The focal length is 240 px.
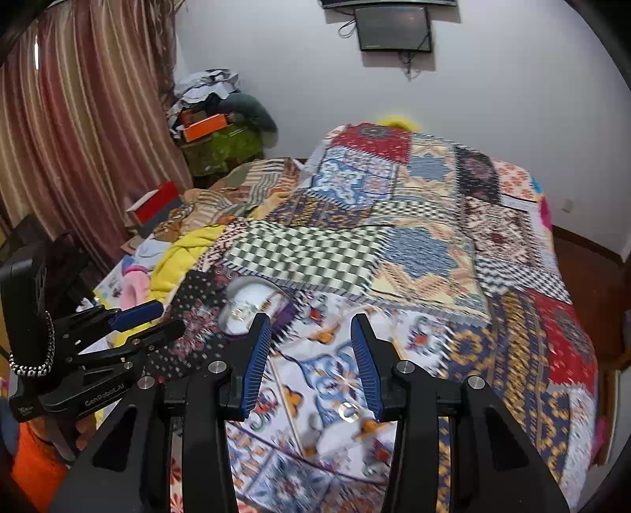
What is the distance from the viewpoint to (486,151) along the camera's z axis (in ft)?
3.361

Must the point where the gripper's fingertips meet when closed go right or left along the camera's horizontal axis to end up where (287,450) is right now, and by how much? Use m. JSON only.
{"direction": "left", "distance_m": 0.021}

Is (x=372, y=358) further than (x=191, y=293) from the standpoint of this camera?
No

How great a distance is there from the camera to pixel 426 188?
54.7cm

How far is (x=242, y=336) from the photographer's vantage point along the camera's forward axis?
0.897 ft

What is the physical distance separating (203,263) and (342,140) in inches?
21.10

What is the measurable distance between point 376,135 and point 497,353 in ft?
2.242

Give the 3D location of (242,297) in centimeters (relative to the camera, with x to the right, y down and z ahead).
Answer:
(-9.1, 5.2, 33.4)

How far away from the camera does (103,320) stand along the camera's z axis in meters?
0.157

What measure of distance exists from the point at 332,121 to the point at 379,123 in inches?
12.41

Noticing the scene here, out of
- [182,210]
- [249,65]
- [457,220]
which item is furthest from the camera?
[249,65]

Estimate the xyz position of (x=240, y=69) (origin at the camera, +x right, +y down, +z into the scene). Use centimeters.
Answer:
(-47.9, -138.2, 131.1)

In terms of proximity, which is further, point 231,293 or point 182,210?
point 182,210

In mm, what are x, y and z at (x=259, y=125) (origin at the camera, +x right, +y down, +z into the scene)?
(-336, -960, 1519)

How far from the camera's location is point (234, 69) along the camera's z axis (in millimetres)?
1326

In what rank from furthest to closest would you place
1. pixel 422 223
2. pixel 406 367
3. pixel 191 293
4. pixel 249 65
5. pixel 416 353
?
pixel 249 65
pixel 422 223
pixel 191 293
pixel 416 353
pixel 406 367

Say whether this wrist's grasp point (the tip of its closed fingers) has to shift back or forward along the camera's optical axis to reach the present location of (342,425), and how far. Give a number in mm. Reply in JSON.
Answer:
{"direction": "forward", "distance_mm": 78}

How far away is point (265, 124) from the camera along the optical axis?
150.6cm

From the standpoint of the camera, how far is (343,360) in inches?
10.34

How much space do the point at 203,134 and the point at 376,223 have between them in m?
1.361

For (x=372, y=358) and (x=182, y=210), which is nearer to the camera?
(x=372, y=358)

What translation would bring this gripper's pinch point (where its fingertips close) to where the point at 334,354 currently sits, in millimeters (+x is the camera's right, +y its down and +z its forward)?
(31, 72, 140)

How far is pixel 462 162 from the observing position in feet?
1.835

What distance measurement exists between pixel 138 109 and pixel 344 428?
6.611 ft

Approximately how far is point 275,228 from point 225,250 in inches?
4.14

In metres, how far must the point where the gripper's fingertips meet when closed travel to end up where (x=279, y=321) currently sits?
0.174

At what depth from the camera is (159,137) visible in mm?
1371
